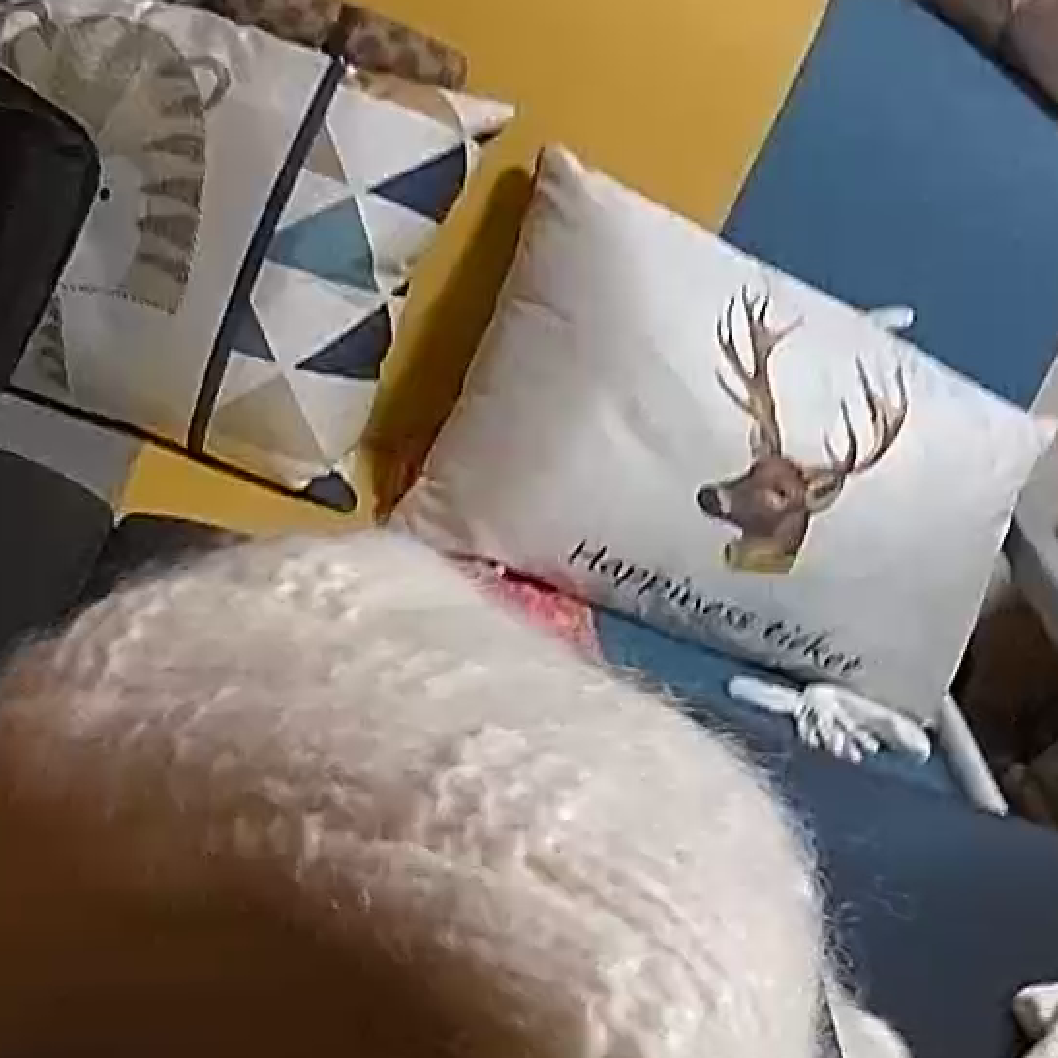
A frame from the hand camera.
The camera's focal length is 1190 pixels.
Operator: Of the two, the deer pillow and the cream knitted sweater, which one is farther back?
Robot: deer pillow
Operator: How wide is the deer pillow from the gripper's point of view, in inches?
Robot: 12
